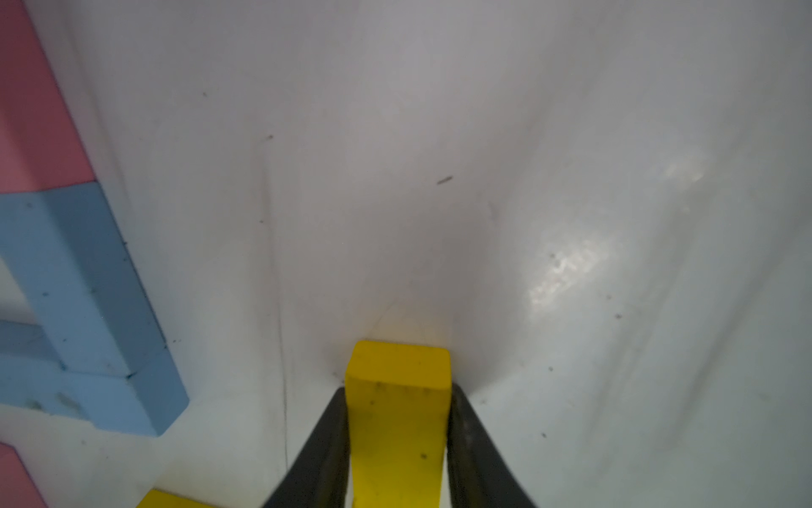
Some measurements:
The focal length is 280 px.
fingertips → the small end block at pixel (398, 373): 1.9 cm
